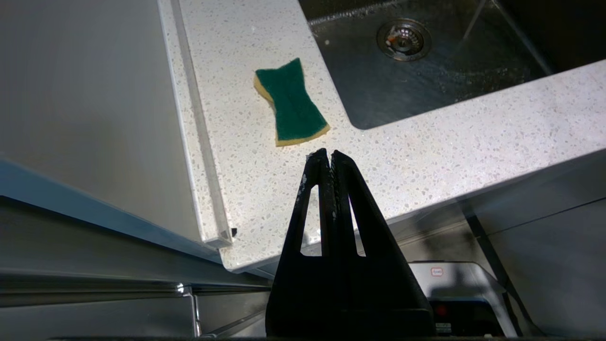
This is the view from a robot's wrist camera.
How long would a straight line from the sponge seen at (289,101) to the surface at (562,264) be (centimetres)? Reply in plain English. Roughly 81.6 cm in a straight line.
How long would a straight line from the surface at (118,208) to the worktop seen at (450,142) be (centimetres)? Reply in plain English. Roughly 30.7 cm in a straight line.
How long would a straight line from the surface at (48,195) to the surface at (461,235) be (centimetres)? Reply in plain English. Roughly 117.0 cm in a straight line.
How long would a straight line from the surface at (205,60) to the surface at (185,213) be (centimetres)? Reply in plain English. Roughly 22.8 cm in a straight line.
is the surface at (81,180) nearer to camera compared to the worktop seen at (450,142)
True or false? True.
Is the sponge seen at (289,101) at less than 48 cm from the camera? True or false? True.
